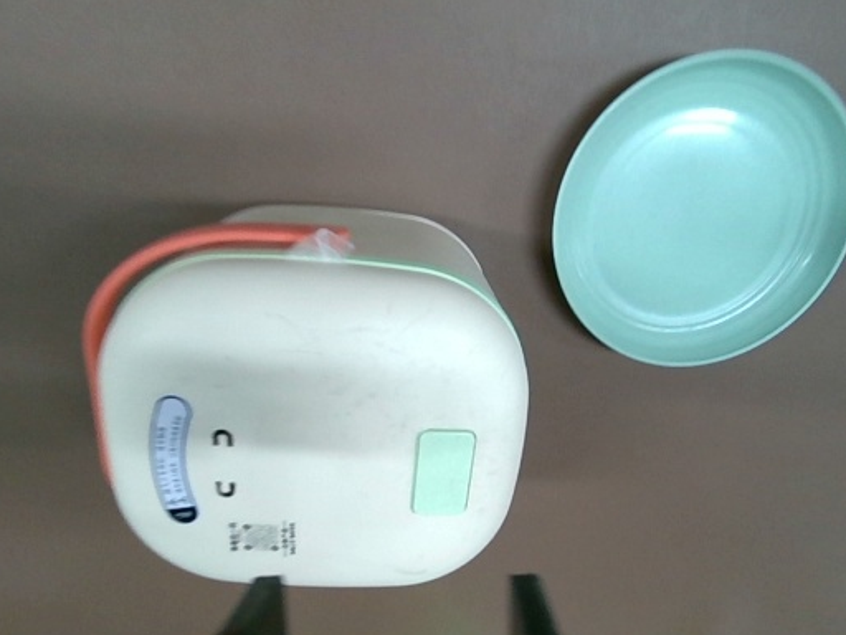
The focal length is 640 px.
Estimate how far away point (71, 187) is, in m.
0.394
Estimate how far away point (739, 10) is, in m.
0.376
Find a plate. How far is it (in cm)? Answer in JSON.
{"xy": [712, 205], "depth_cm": 41.8}
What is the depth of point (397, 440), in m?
0.271
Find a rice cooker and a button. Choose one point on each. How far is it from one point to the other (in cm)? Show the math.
Rice cooker: at (301, 415), depth ≈ 26.2 cm
Button: at (443, 472), depth ≈ 27.9 cm
Difference in the image plane ≈ 6.4 cm
Depth difference = 27.9 - 26.2 = 1.7 cm
Distance = √(difference in the image plane² + depth difference²) = √(6.4² + 1.7²) = 6.6 cm
